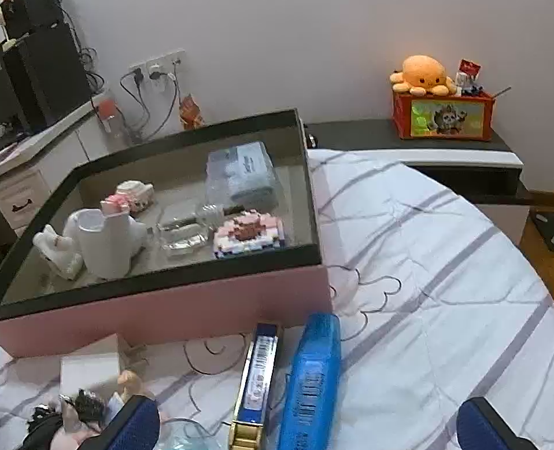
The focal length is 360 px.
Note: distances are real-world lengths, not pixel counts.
Operator: How far is the spot at <277, 421> to the spot at <277, 122>?
Robot: approx. 11.6 inches
Operator: More than 6 inches between the camera and the spot at <58, 287>? (yes/no)
Robot: yes
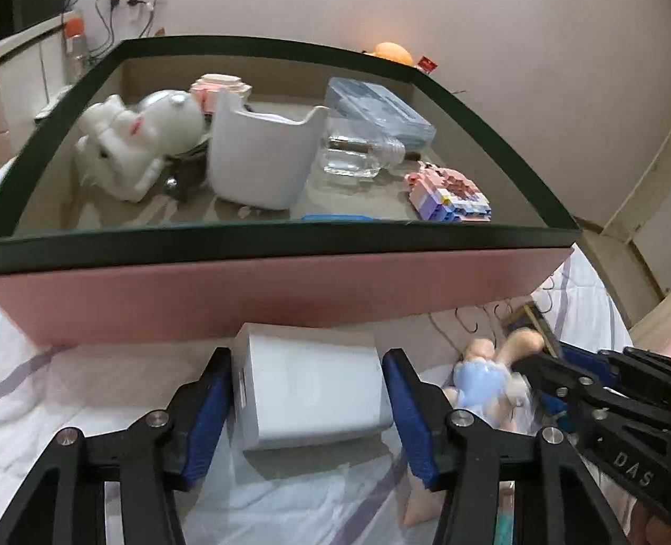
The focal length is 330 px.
Operator: How far is the spot at <270, 278> to the spot at <519, 65>?
Robot: approx. 66.1 inches
Operator: More than 6.2 inches between the camera and the spot at <77, 375>? (yes/no)
Robot: no
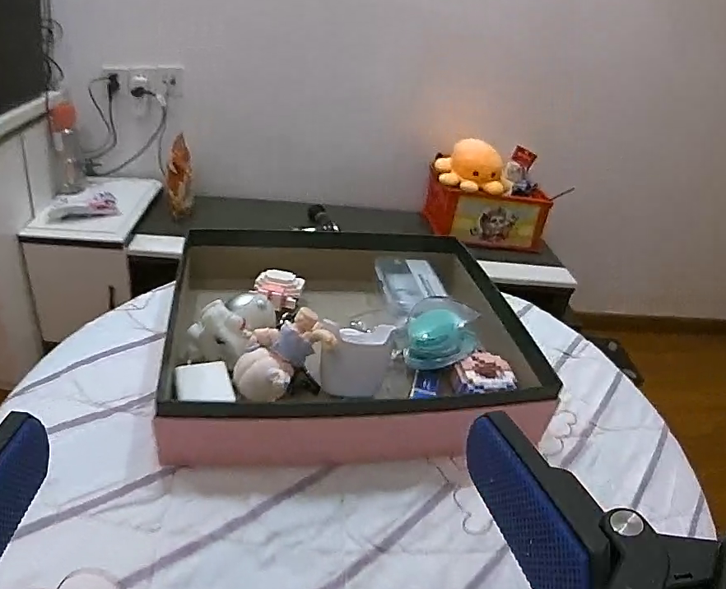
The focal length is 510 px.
Operator: How far is the spot at <208, 173> to the spot at <259, 21>?
Robot: approx. 18.6 inches
Operator: More than 80 inches between the camera and the spot at <259, 21>? (yes/no)
Robot: no
